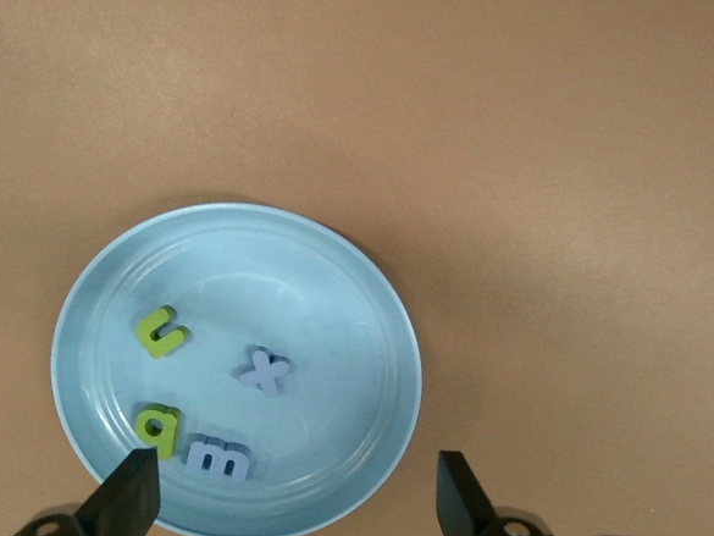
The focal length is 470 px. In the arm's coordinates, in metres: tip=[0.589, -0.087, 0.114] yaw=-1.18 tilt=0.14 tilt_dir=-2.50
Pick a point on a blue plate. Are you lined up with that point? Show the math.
Blue plate: pixel (254, 277)
Going straight down, the gripper lands at: (302, 360)
Error right in the picture: about -0.026 m
Error up in the picture: about 0.050 m
Picture right, in the arm's axes = (cos(yaw), sin(yaw)) = (cos(-1.18), sin(-1.18)) = (0.381, -0.925)
Picture up, in the arm's axes = (-sin(yaw), cos(yaw)) = (0.925, 0.381)
Move = error right * picture right + error up * picture up = -0.026 * (0.381, -0.925) + 0.050 * (0.925, 0.381) = (0.036, 0.043) m
New position = tip + move = (0.589, -0.087) + (0.036, 0.043) = (0.625, -0.044) m
Distance to move = sqrt(0.036^2 + 0.043^2) = 0.056 m
Lined up (within 0.02 m)? 0.056 >= 0.02, so no
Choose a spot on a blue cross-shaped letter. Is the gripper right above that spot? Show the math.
Blue cross-shaped letter: pixel (267, 371)
Going straight down, the gripper lands at: (302, 360)
Error right in the picture: about -0.020 m
Error up in the picture: about -0.005 m
Picture right, in the arm's axes = (cos(yaw), sin(yaw)) = (cos(-1.18), sin(-1.18)) = (0.381, -0.925)
Picture up, in the arm's axes = (-sin(yaw), cos(yaw)) = (0.925, 0.381)
Move = error right * picture right + error up * picture up = -0.020 * (0.381, -0.925) + (-0.005) * (0.925, 0.381) = (-0.012, 0.017) m
New position = tip + move = (0.589, -0.087) + (-0.012, 0.017) = (0.577, -0.070) m
Distance to move = sqrt((-0.012)^2 + 0.017^2) = 0.021 m
Lined up (within 0.02 m)? 0.021 >= 0.02, so no
